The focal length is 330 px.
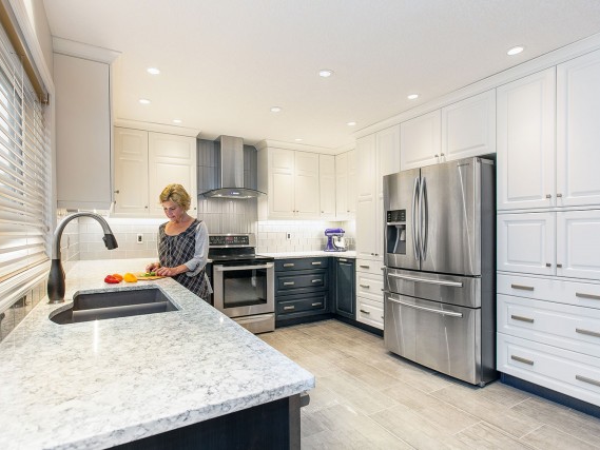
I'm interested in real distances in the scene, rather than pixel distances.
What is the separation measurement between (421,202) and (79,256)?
3.35 m

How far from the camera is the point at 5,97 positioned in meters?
1.15

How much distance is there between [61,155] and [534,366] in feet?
10.9

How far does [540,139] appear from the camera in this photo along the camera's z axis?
7.74 ft

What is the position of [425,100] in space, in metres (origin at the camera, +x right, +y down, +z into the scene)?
(1.12, -1.11, 3.03)

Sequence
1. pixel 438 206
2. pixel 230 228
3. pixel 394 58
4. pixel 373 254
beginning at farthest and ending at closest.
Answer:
pixel 230 228 > pixel 373 254 > pixel 438 206 > pixel 394 58

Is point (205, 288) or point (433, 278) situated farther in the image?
point (433, 278)

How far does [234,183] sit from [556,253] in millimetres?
3170

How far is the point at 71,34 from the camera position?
1866 millimetres

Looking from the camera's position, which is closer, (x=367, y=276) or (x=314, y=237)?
(x=367, y=276)

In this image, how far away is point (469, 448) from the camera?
71.6 inches

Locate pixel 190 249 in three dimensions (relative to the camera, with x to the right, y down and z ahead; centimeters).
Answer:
(-78, 17, 231)

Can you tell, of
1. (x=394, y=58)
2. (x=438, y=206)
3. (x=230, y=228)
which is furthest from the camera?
(x=230, y=228)

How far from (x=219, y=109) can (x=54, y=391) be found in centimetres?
293

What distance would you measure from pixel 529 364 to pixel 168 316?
2498 millimetres

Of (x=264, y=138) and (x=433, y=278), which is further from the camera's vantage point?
(x=264, y=138)

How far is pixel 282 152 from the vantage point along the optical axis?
4.42 meters

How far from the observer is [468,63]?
2.40 m

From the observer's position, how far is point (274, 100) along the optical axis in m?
2.97

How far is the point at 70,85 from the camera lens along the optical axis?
1929 mm

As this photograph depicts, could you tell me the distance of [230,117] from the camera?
337 cm

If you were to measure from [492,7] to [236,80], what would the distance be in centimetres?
169

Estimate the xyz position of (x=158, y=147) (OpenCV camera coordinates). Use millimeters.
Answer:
(-1578, -870, 3643)
